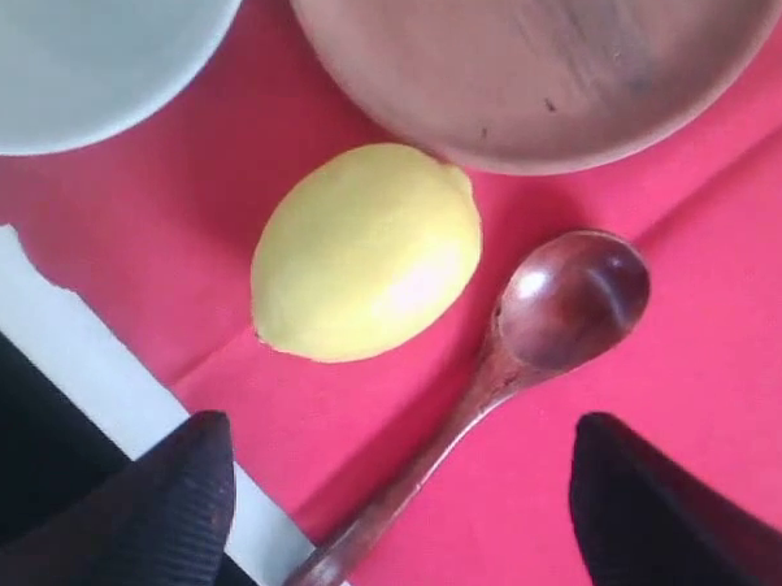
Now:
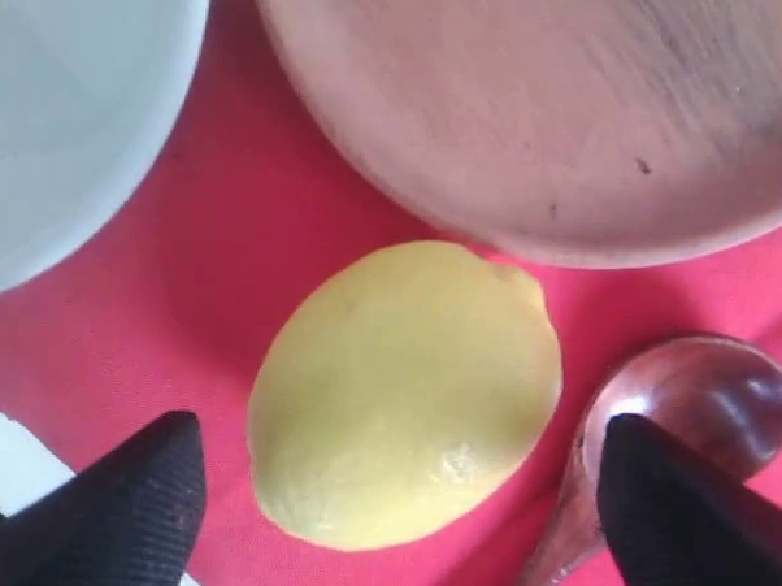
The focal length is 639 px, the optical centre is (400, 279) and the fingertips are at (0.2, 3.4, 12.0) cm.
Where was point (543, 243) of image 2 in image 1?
[475, 154]
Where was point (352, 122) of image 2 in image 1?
[342, 56]
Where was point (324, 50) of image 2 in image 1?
[325, 1]
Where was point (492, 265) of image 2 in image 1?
[436, 162]
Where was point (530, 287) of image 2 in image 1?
[462, 181]
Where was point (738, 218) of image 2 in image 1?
[613, 142]
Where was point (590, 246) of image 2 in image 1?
[508, 158]
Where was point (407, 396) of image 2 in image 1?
[368, 239]
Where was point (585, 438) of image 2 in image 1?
[501, 310]
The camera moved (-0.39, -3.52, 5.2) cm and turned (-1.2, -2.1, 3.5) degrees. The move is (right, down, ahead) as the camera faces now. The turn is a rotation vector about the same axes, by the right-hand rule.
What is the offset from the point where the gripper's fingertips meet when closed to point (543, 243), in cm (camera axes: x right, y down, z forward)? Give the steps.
Match in image 1: (475, 154)
Lens distortion: small
Corrected for the turn = (475, 154) rotated by (1.2, 2.1, -3.5) degrees = (491, 134)
Shift in y = 134 - 243 = -109 px
Pixels from centre = 134 - 279 = -145 px
Depth = (focal length · move down - pixels from centre · move ahead) / shift = (639 · (-3.52) - (-145) · 5.2) / (-109) = (-2249.28 - (-754)) / (-109) = -1495.28 / (-109) = 13.7 cm
Right of the camera = (x - centre x) · depth / focal length = (543 - 400) · 13.7 / 639 = 3.1 cm
Down from the camera = (y - centre y) · depth / focal length = (243 - 279) · 13.7 / 639 = -0.8 cm
Offset = (right, down, depth) - fingertips = (3.1, -0.8, 13.7) - (0.2, 3.4, 12.0) = (2.9, -4.2, 1.7) cm
Would the fingertips close on that exact spot? no
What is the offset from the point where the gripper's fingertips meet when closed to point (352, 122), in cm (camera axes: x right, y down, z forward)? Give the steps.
Match in image 1: (342, 56)
Lens distortion: small
Corrected for the turn = (342, 56) rotated by (1.2, 2.1, -3.5) degrees = (351, 45)
Shift in y = 45 - 122 = -77 px
Pixels from centre = 45 - 279 = -234 px
Depth = (focal length · move down - pixels from centre · move ahead) / shift = (639 · (-3.52) - (-234) · 5.2) / (-77) = (-2249.28 - (-1216.8)) / (-77) = -1032.48 / (-77) = 13.4 cm
Right of the camera = (x - centre x) · depth / focal length = (352 - 400) · 13.4 / 639 = -1.0 cm
Down from the camera = (y - centre y) · depth / focal length = (122 - 279) · 13.4 / 639 = -3.3 cm
Offset = (right, down, depth) - fingertips = (-1.0, -3.3, 13.4) - (0.2, 3.4, 12.0) = (-1.2, -6.7, 1.4) cm
Would the fingertips close on that exact spot? no
